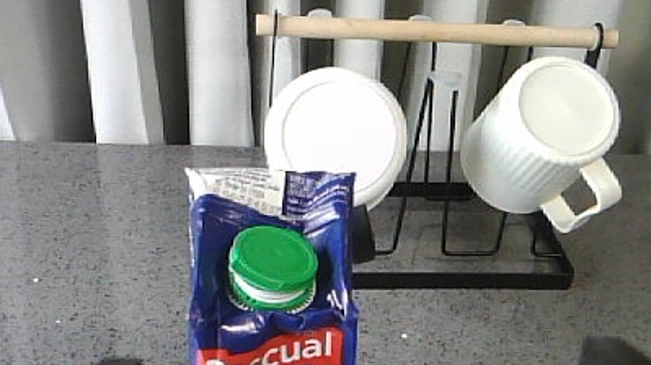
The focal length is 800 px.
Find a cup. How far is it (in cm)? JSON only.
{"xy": [549, 126], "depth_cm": 49.3}
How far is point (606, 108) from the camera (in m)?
0.500
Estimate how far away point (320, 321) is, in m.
0.274
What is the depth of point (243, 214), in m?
0.290
